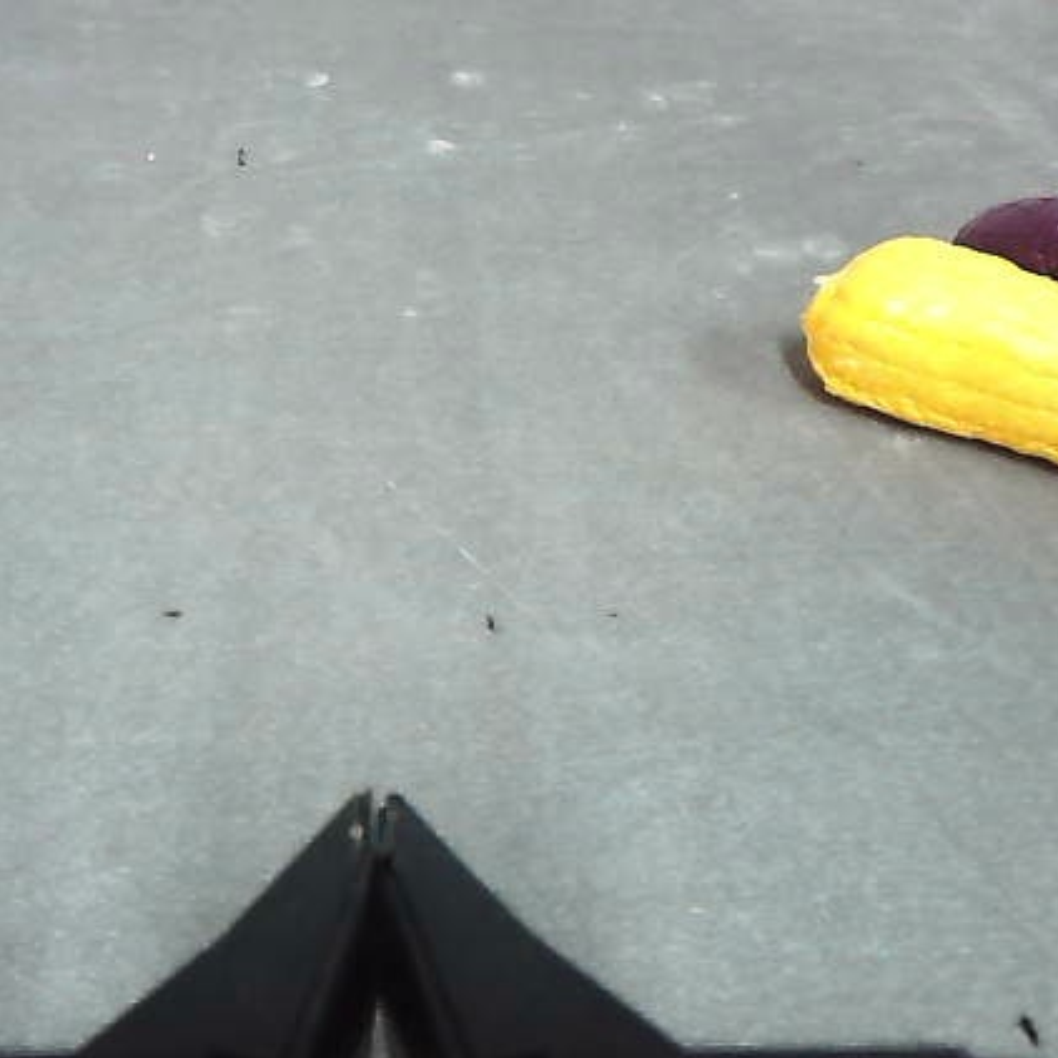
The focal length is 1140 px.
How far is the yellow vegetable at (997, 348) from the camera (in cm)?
27.7
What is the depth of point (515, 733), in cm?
23.2
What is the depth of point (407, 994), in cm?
9.8
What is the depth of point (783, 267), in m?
0.374
